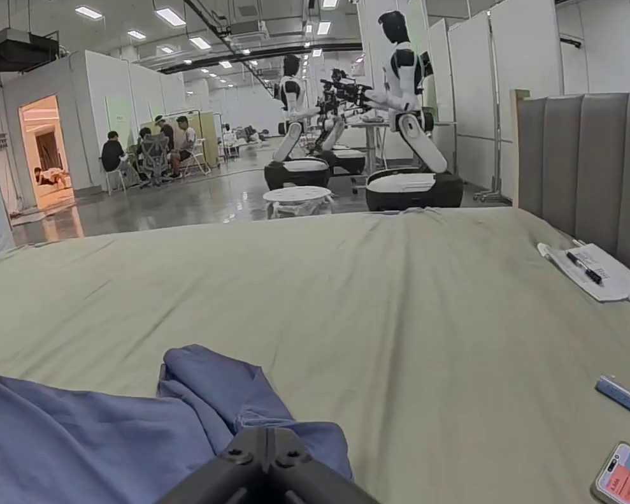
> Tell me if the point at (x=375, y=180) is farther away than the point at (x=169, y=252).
Yep.
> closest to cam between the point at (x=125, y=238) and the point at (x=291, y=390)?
The point at (x=291, y=390).
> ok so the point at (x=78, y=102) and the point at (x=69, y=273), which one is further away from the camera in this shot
The point at (x=78, y=102).
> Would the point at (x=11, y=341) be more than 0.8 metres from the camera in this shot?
Nope.
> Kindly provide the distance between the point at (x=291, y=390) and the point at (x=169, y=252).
~0.622 metres.
